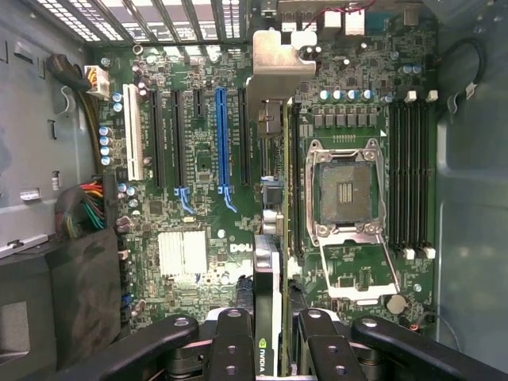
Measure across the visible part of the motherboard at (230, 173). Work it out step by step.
Physical size ≈ 31.0 cm
Edges: (116, 177), (434, 168)
Apparent size = √((434 - 116)² + (177 - 168)²) = 318 px
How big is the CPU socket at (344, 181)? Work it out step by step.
Physical size ≈ 8.7 cm
Edges: (343, 149), (346, 239)
Apparent size = √((346 - 343)² + (239 - 149)²) = 90 px
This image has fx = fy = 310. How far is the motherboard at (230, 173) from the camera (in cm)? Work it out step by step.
Depth = focal length · physical size / apparent size = 310 · 31.0 / 318 = 30.2 cm
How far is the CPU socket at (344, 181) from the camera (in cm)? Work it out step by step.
Depth = focal length · physical size / apparent size = 310 · 8.7 / 90 = 30.0 cm
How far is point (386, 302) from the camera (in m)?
0.31
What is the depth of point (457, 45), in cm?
26.8
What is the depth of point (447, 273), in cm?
29.8
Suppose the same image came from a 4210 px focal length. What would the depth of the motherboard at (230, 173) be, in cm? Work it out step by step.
Depth = focal length · physical size / apparent size = 4210 · 31.0 / 318 = 410.4 cm
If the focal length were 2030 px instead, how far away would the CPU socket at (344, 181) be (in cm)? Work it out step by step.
Depth = focal length · physical size / apparent size = 2030 · 8.7 / 90 = 196.2 cm
